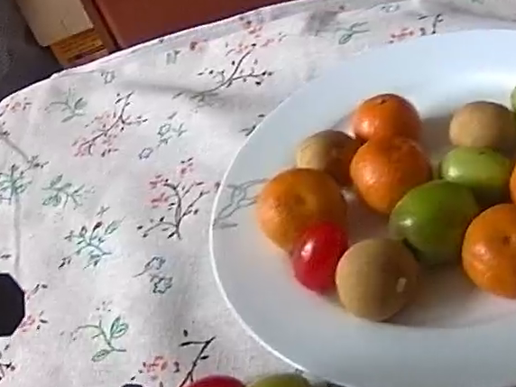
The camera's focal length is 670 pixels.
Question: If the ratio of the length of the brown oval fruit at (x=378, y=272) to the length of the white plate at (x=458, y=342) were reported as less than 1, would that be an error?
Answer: No

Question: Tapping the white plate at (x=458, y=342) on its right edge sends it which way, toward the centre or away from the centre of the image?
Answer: Toward the centre

